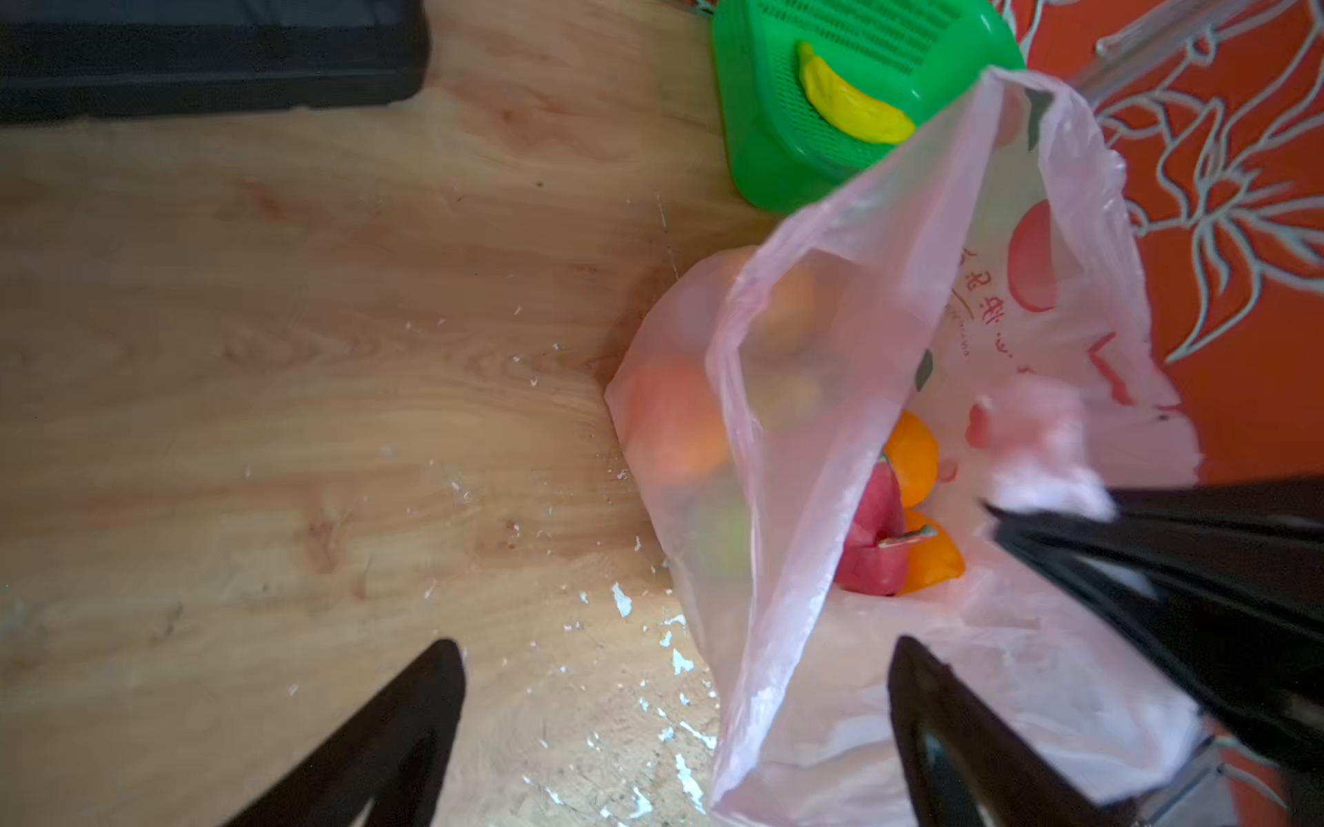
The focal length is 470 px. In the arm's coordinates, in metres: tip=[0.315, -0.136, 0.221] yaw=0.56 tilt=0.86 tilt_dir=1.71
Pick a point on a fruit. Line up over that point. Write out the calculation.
Fruit: pixel (935, 564)
Where the gripper would land: (517, 592)
Error right in the picture: about 0.250 m
Error up in the picture: about 0.012 m
Picture right, in the arm's axes = (cos(yaw), sin(yaw)) = (cos(0.56), sin(0.56)) = (0.847, 0.531)
Picture up, in the arm's axes = (-sin(yaw), cos(yaw)) = (-0.531, 0.847)
Move = error right * picture right + error up * picture up = 0.250 * (0.847, 0.531) + 0.012 * (-0.531, 0.847) = (0.205, 0.143) m
Goal = tip + move = (0.315, -0.136) + (0.205, 0.143) = (0.520, 0.007) m
Length of the move = sqrt(0.205^2 + 0.143^2) = 0.250 m
Lined up before the move (within 0.02 m)? 0.250 >= 0.02, so no
